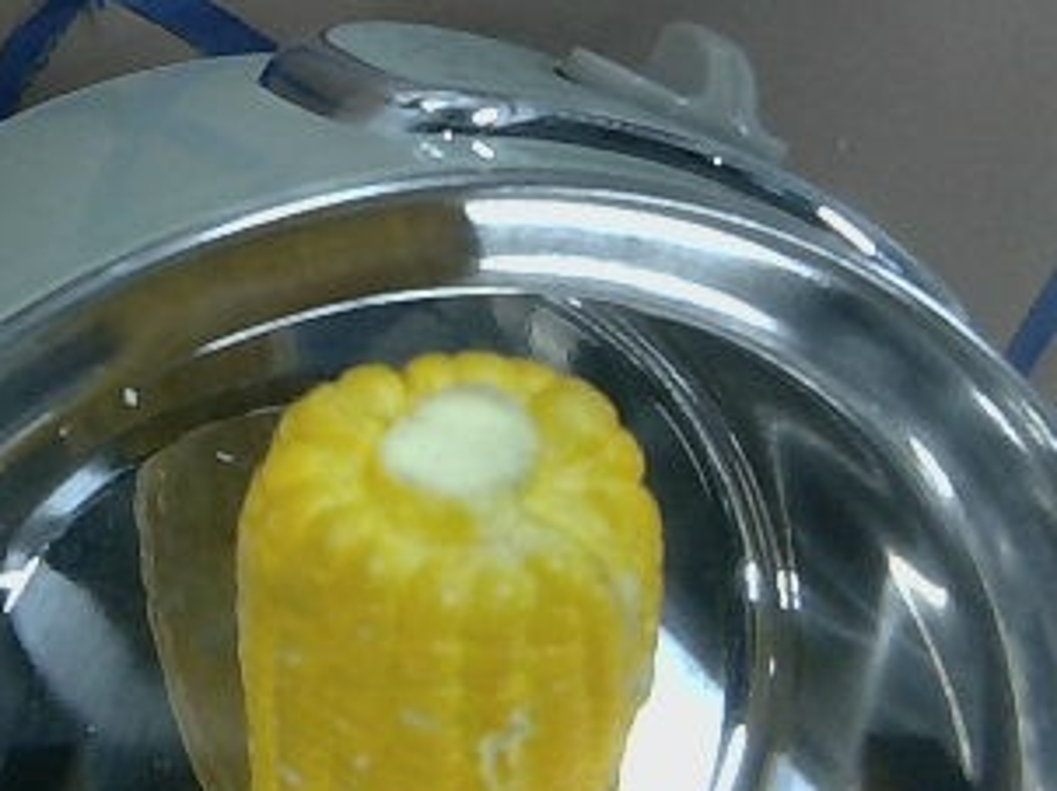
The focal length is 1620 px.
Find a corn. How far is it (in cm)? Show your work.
Location: (449, 537)
Edges: (246, 707), (638, 707)
Size in the image = 638 − 246 = 392 px
Actual size ≈ 6.0 cm
Distance from the camera = focal length × actual size / size in the image = 1620 × 6.0 / 392 = 24.8 cm
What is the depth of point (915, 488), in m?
0.26
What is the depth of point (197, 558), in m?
0.28
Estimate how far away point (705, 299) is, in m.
0.23
